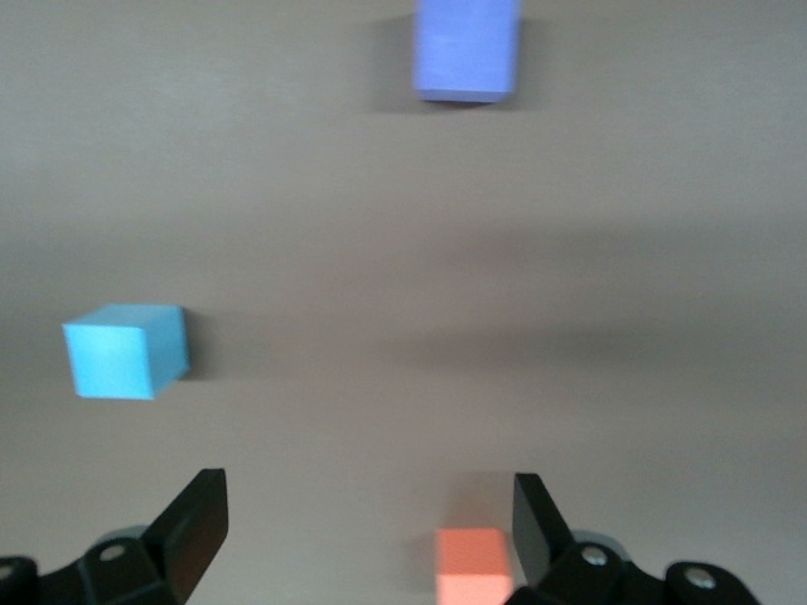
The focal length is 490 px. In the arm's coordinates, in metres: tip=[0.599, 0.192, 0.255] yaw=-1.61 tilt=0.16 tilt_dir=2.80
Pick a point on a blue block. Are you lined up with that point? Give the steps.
Blue block: at (127, 349)
Where the gripper would land: (404, 295)
Error right in the picture ≈ -0.210 m
Error up in the picture ≈ -0.028 m
Picture right, in the arm's axes = (cos(yaw), sin(yaw)) = (cos(-1.61), sin(-1.61)) = (-0.039, -0.999)
Picture up, in the arm's axes = (-sin(yaw), cos(yaw)) = (0.999, -0.039)
Move = error right × picture right + error up × picture up = -0.210 × (-0.039, -0.999) + (-0.028) × (0.999, -0.039) = (-0.020, 0.211) m
New position = tip + move = (0.599, 0.192) + (-0.020, 0.211) = (0.579, 0.403) m
Length of the move = √((-0.020)² + 0.211²) = 0.212 m
Lined up (within 0.02 m)? 0.212 ≥ 0.02, so no
